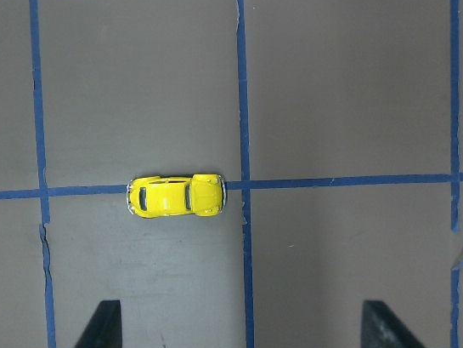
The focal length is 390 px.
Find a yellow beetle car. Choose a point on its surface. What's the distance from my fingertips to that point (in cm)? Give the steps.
Where the fingertips would meet: at (238, 309), depth ≈ 16.0 cm
Yellow beetle car: at (153, 196), depth ≈ 43.7 cm
Forward = object depth - fingertip depth = 43.7 - 16.0 = 27.7 cm
Right of the fingertips ≈ -7.4 cm
Down from the fingertips ≈ -2.4 cm
Total distance = √(forward² + right² + down²) = √(27.7² + (-7.4)² + (-2.4)²) = 28.8 cm
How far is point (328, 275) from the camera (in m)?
0.47
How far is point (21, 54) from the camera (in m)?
0.47
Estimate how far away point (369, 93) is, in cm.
45.4
